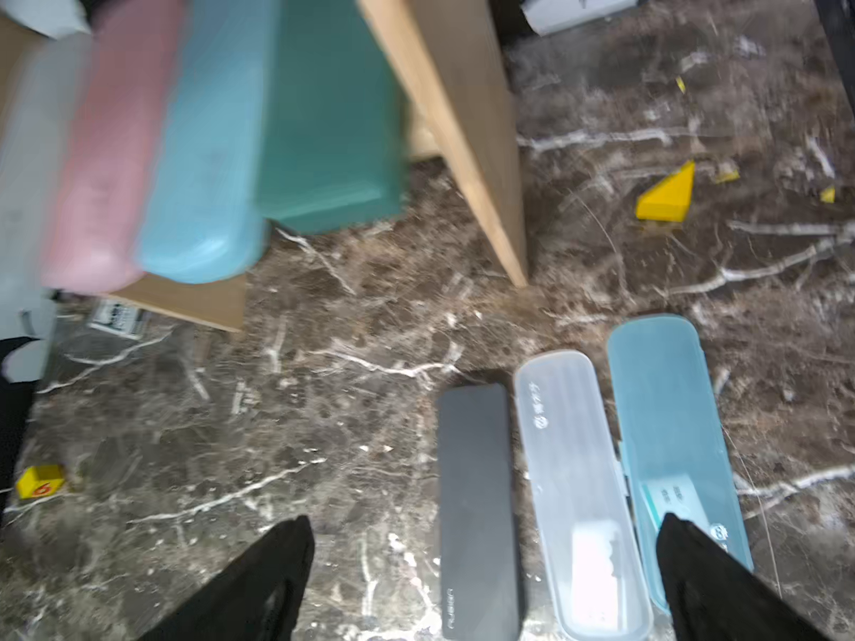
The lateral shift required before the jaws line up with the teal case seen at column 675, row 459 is 15.6 centimetres to the right.
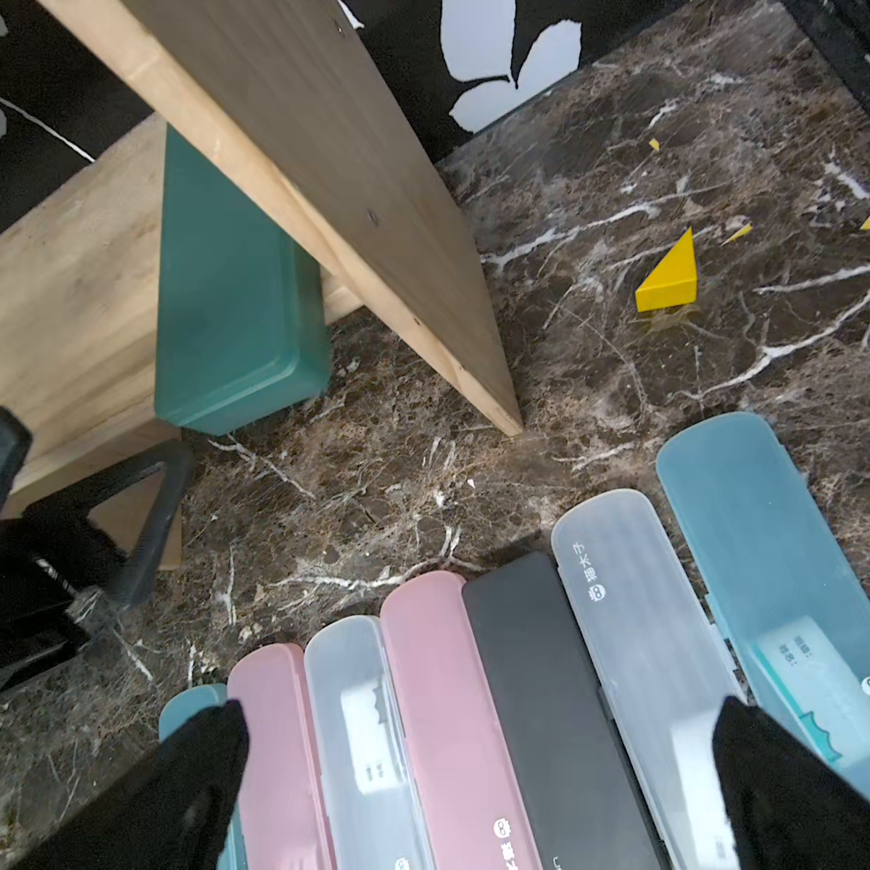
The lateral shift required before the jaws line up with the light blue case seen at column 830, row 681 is 19.5 centimetres to the right.
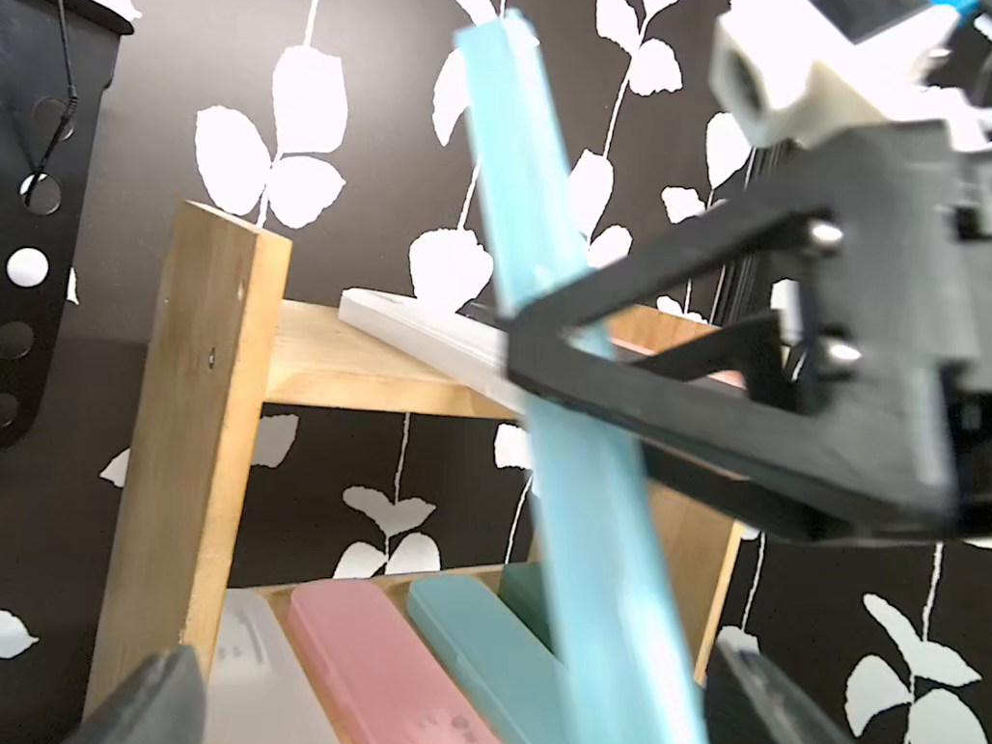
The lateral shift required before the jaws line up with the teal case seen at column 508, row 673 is 3.1 centimetres to the right.
